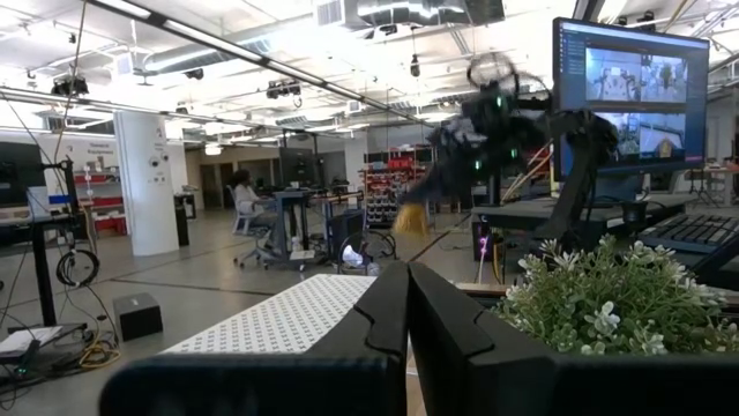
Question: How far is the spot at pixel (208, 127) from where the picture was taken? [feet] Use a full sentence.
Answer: The spot at pixel (208, 127) has a depth from the camera of 17.1 ft.

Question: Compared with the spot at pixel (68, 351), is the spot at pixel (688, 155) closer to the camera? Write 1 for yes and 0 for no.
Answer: 1

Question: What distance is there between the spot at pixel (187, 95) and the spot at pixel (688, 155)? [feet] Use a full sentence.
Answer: A string stretched from the spot at pixel (187, 95) to the spot at pixel (688, 155) would measure 18.1 ft.

